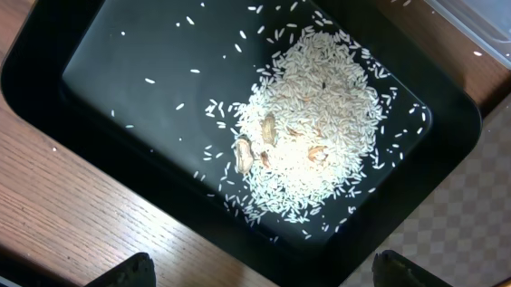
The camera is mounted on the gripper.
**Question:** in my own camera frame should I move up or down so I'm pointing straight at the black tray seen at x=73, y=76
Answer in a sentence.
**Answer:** It's up.

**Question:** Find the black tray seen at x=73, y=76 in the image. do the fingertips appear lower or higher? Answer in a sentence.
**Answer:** In the image, the fingertips appear lower than the black tray seen at x=73, y=76.

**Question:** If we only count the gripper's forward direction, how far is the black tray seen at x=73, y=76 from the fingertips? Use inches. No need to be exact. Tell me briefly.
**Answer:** Approximately 6 inches.

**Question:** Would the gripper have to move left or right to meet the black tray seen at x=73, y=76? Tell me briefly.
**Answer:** Left, judging by the image.

